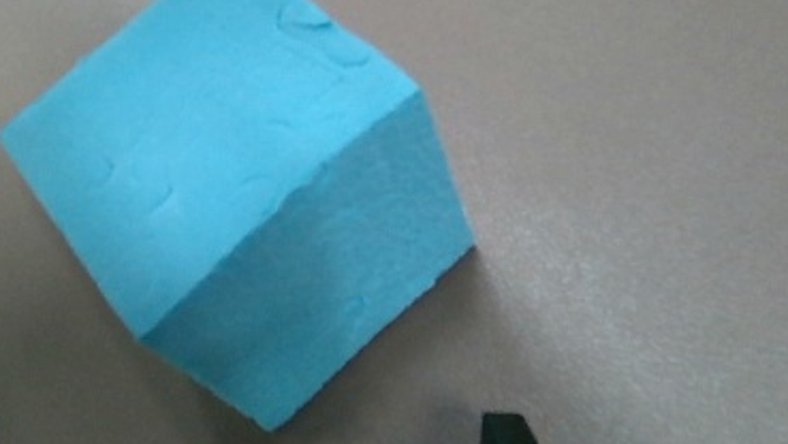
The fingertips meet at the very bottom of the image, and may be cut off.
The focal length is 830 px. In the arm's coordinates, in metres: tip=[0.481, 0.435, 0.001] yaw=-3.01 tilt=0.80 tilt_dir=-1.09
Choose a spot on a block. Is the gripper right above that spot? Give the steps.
Block: pixel (235, 163)
Spot straight below the gripper: (245, 429)
Error right in the image ≈ 0.018 m
Error up in the image ≈ 0.030 m
Image right, in the arm's axes = (cos(yaw), sin(yaw)) = (cos(-3.01), sin(-3.01)) = (-0.991, -0.131)
Image up, in the arm's axes = (-sin(yaw), cos(yaw)) = (0.131, -0.991)
Move = error right * image right + error up * image up = 0.018 * (-0.991, -0.131) + 0.030 * (0.131, -0.991) = (-0.014, -0.032) m
New position = tip + move = (0.481, 0.435) + (-0.014, -0.032) = (0.467, 0.403) m
Length of the move = sqrt((-0.014)^2 + (-0.032)^2) = 0.035 m
Lined up (within 0.02 m)? 0.035 >= 0.02, so no
